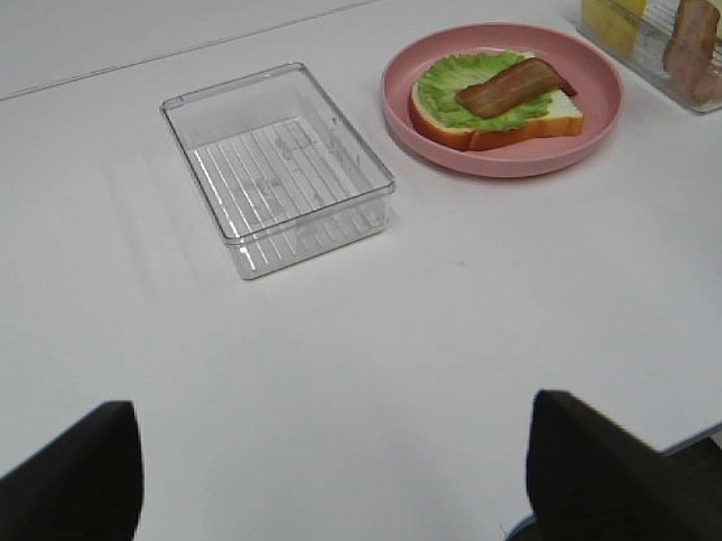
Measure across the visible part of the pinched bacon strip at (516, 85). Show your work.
True span ≈ 9.1 cm
Edge pixels: (458, 101), (558, 75)
Apparent span = √((558 - 458)² + (101 - 75)²) = 103 px
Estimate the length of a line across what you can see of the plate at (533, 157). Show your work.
True span ≈ 20.3 cm
Edge pixels: (383, 99), (622, 99)
Apparent span = 622 - 383 = 239 px
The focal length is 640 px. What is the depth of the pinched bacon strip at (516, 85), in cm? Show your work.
Distance from the camera = focal length × true span / apparent span = 640 × 9.1 / 103 = 56.5 cm
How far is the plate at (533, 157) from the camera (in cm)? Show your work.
Distance from the camera = focal length × true span / apparent span = 640 × 20.3 / 239 = 54.4 cm
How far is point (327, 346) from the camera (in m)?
0.43
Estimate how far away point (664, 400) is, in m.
0.39
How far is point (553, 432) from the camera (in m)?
0.11
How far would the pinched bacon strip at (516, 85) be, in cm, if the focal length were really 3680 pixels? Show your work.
Distance from the camera = focal length × true span / apparent span = 3680 × 9.1 / 103 = 325.1 cm
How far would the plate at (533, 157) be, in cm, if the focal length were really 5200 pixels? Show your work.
Distance from the camera = focal length × true span / apparent span = 5200 × 20.3 / 239 = 441.7 cm
